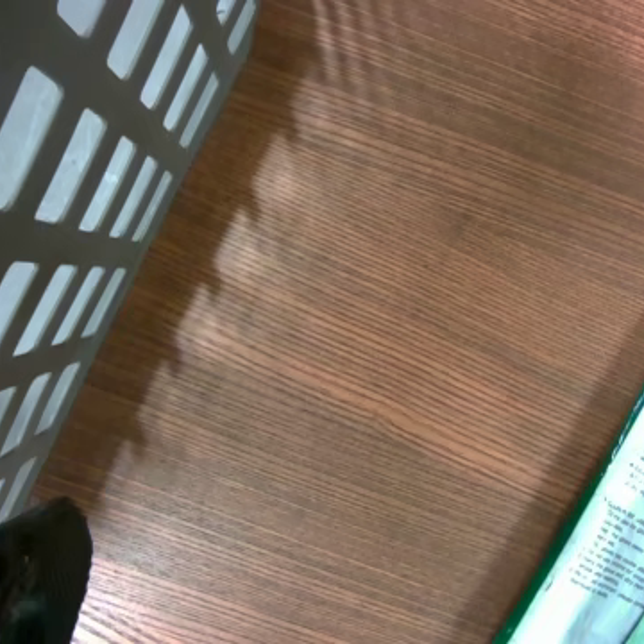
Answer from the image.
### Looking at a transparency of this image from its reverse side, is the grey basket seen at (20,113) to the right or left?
right

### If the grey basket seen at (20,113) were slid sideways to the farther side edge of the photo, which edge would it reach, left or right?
right

